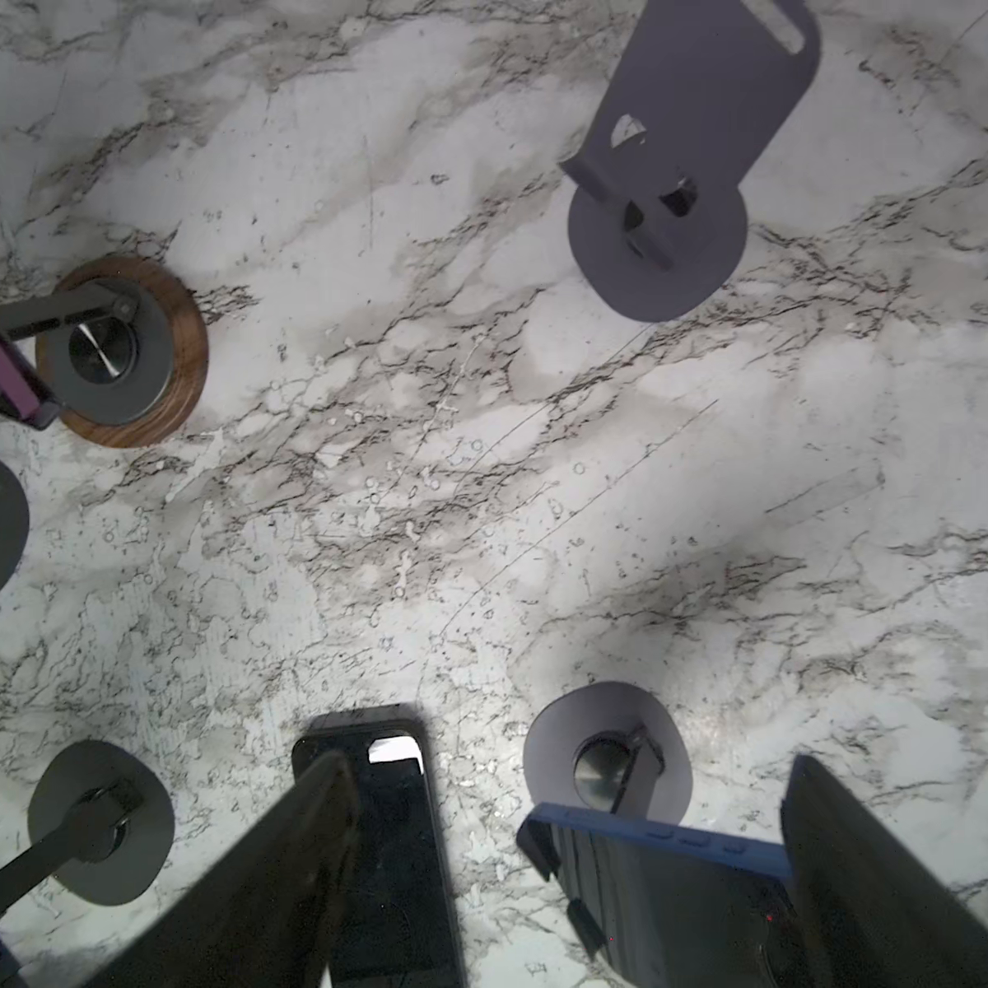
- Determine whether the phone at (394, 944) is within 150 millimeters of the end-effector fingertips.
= no
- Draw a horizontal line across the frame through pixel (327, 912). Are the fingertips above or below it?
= above
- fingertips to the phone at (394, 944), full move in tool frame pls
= left 95 millimeters, then down 242 millimeters, then forward 93 millimeters
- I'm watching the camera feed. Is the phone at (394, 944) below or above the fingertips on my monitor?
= below
